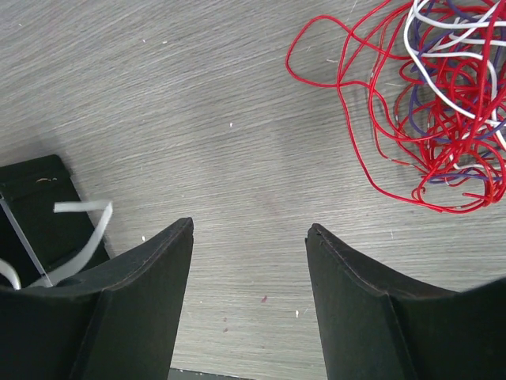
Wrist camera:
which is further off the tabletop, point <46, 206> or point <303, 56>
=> point <46, 206>
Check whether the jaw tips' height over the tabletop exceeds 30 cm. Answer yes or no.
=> no
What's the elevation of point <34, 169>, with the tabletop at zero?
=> 3.6 cm
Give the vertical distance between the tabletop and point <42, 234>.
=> 6.1 cm
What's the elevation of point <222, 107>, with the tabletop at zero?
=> 0.0 cm
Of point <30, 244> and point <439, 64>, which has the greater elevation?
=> point <30, 244>
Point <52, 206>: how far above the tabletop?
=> 3.8 cm
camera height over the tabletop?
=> 24.6 cm
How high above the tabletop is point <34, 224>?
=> 6.4 cm
